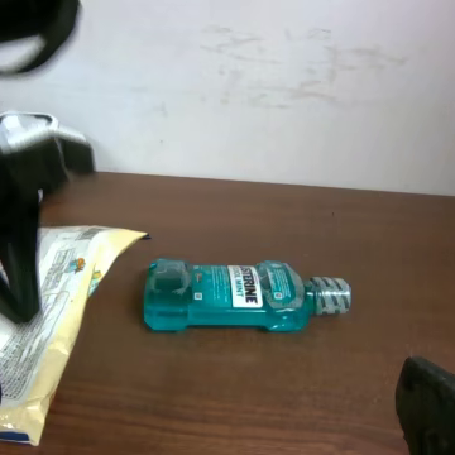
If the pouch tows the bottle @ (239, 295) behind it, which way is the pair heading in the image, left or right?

left

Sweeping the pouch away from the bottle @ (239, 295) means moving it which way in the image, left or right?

left

